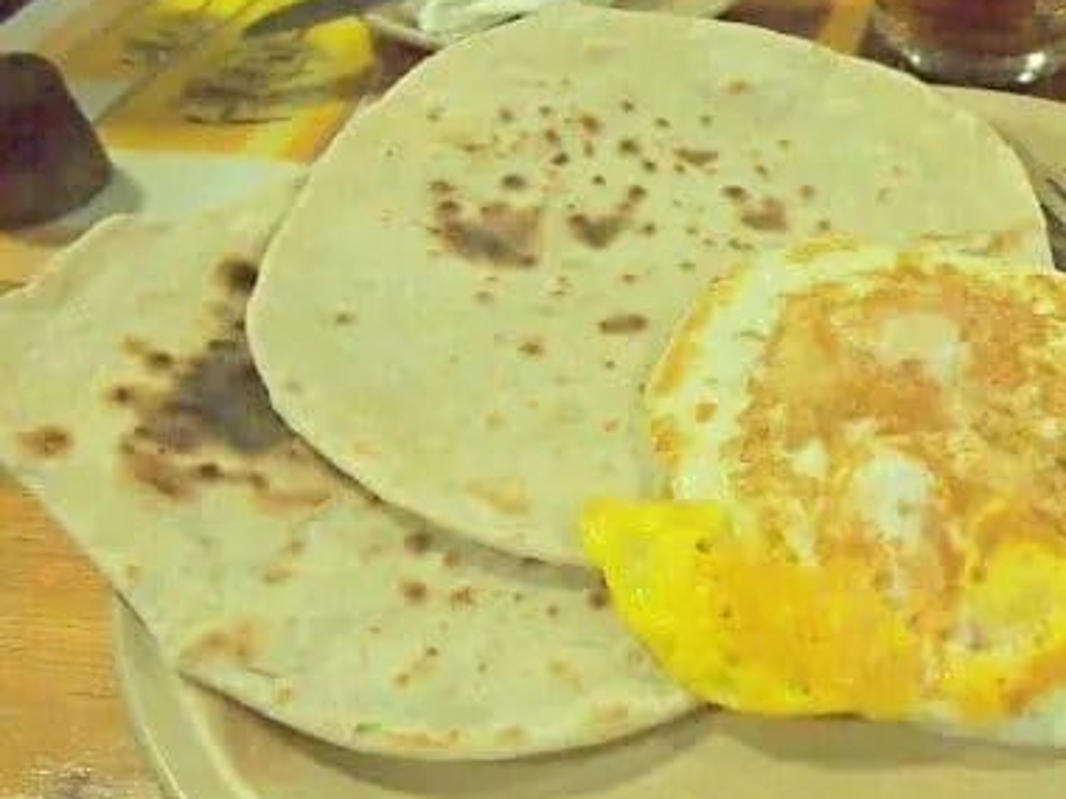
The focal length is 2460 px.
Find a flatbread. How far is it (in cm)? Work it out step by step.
Position in the image: (579, 248)
Edge pixels: (276, 393), (921, 85)
Size in the image = √((921 - 276)² + (393 - 85)²) = 715 px
Real size ≈ 16.0 cm
Distance = focal length · real size / size in the image = 2460 · 16.0 / 715 = 55.0 cm
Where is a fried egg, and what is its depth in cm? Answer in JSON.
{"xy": [952, 500], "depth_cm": 48.0}
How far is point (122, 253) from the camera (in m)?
0.54
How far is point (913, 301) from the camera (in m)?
0.52
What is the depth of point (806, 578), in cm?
47.6
